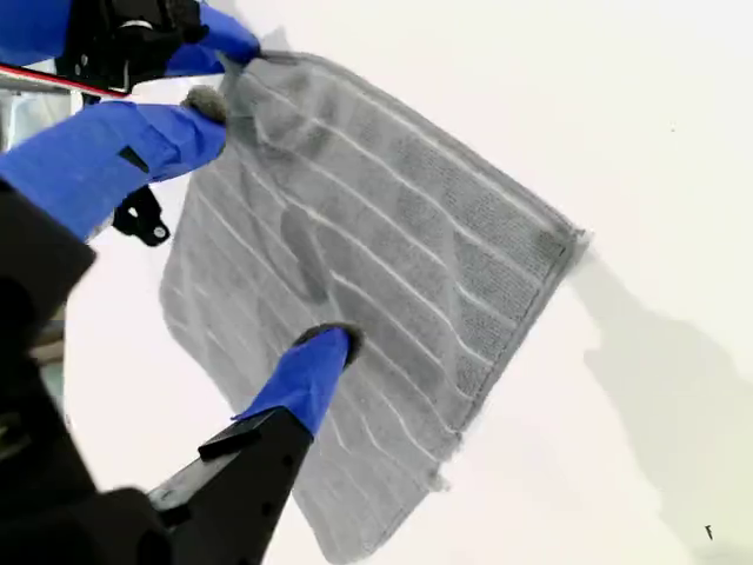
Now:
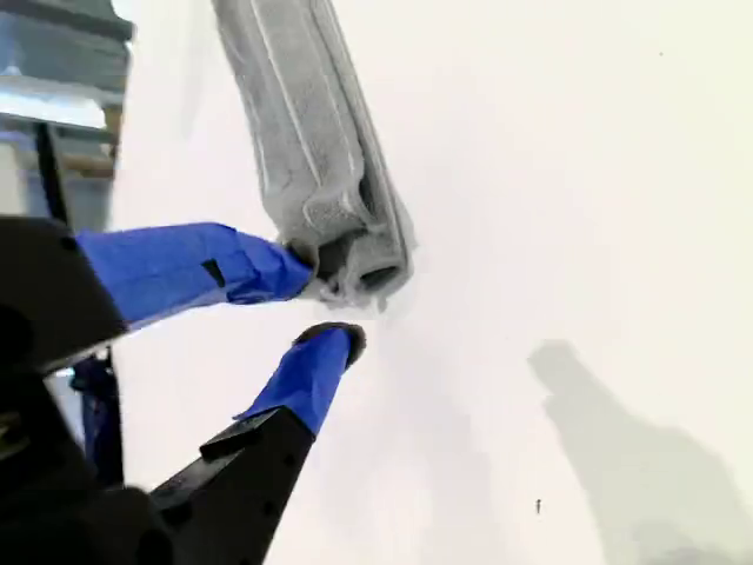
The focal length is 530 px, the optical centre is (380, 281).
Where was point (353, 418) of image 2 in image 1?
[463, 523]
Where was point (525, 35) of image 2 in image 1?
[545, 135]
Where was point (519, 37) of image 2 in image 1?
[539, 137]
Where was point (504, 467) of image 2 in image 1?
[659, 519]
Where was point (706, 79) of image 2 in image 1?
[737, 138]
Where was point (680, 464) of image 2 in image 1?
out of view
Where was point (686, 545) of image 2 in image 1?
out of view
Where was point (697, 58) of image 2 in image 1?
[722, 123]
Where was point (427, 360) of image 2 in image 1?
[534, 441]
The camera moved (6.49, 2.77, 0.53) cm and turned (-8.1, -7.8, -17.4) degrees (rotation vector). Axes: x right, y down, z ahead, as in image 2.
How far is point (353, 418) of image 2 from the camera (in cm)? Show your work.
In image 1: (463, 523)
Lens distortion: small
With the camera's turn undone = (463, 523) rotated by (8.1, 7.8, 17.4) degrees = (468, 466)
Parallax in x = 468 − 353 = 115 px
Pixels from centre = 468 − 380 = 88 px
Depth = (focal length × move right − pixels from centre × move ahead) / parallax = (530 × 6.49 − 88 × 0.53) / 115 = (3439.7 − 46.64) / 115 = 3393.06 / 115 = 29.5 cm
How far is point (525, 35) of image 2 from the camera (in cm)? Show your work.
In image 1: (545, 135)
Lens distortion: small
With the camera's turn undone = (545, 135) rotated by (8.1, 7.8, 17.4) degrees = (690, 115)
Parallax in x = 690 − 525 = 165 px
Pixels from centre = 690 − 380 = 310 px
Depth = (focal length × move right − pixels from centre × move ahead) / parallax = (530 × 6.49 − 310 × 0.53) / 165 = (3439.7 − 164.3) / 165 = 3275.4 / 165 = 19.9 cm
